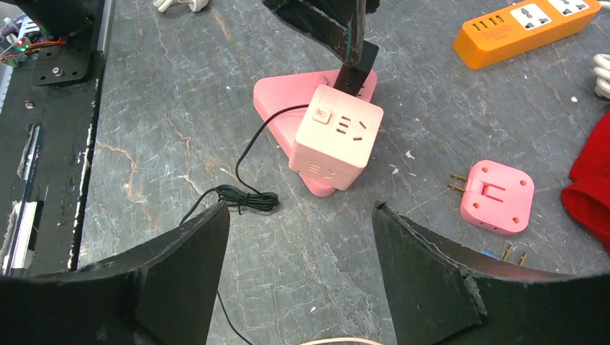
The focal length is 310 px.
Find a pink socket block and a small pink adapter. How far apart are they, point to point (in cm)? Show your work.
Pink socket block: at (335, 136), depth: about 24.1 cm
Small pink adapter: at (498, 188), depth: about 29.5 cm
Difference across the image: about 16.8 cm
Depth difference = 29.5 - 24.1 = 5.4 cm
Total distance = sqrt(difference across the image^2 + depth difference^2) = sqrt(16.8^2 + 5.4^2) = 17.6 cm
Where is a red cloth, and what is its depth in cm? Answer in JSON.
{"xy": [585, 195], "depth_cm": 28.6}
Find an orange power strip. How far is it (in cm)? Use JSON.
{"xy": [532, 23], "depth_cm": 35.3}
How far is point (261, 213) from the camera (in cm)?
31.4
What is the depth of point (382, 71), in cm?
37.7
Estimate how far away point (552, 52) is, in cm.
37.5
